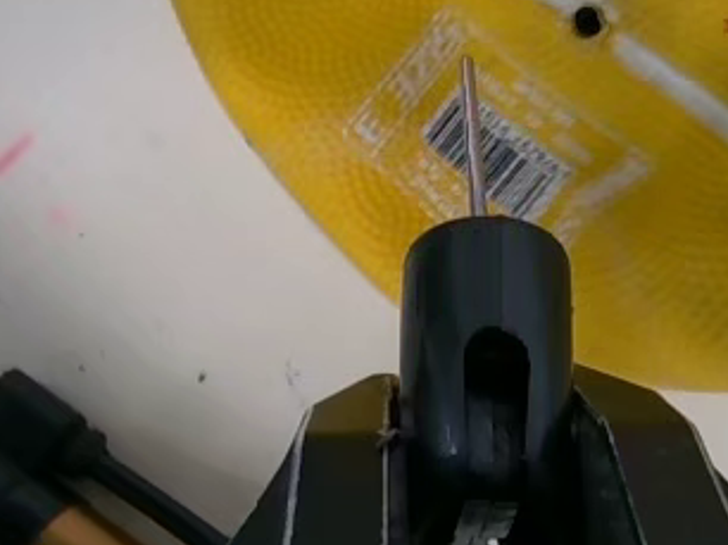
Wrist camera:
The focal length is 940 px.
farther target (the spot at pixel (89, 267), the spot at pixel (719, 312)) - The spot at pixel (89, 267)
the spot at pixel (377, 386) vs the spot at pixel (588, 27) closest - The spot at pixel (377, 386)
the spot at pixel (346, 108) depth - 171 mm
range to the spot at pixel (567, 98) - 163 mm
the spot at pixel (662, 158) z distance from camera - 157 mm
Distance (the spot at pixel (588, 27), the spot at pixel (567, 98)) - 12 mm
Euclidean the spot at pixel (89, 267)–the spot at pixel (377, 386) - 172 mm
